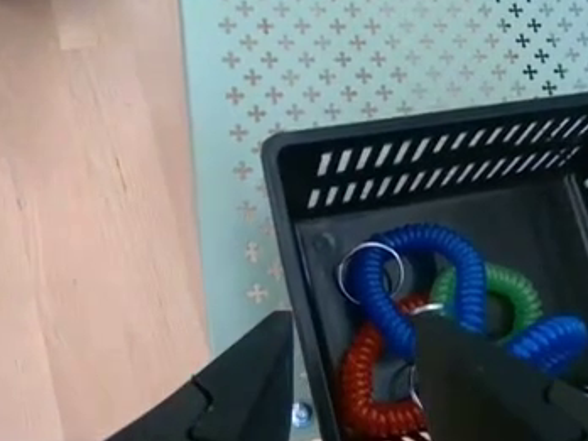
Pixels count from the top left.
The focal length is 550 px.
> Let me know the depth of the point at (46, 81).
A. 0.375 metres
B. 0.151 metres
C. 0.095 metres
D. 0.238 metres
A. 0.375 metres
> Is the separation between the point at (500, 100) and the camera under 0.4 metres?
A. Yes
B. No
A. Yes
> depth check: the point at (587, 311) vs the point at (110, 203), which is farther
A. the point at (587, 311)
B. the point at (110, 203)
B. the point at (110, 203)
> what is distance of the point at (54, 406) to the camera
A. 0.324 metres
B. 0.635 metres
A. 0.324 metres
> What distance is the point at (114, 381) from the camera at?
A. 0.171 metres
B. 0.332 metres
B. 0.332 metres
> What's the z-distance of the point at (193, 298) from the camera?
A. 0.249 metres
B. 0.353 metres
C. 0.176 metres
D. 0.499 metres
B. 0.353 metres
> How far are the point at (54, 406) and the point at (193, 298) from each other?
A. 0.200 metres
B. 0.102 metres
B. 0.102 metres
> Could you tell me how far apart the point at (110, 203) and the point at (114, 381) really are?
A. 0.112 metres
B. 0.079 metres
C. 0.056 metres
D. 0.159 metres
A. 0.112 metres
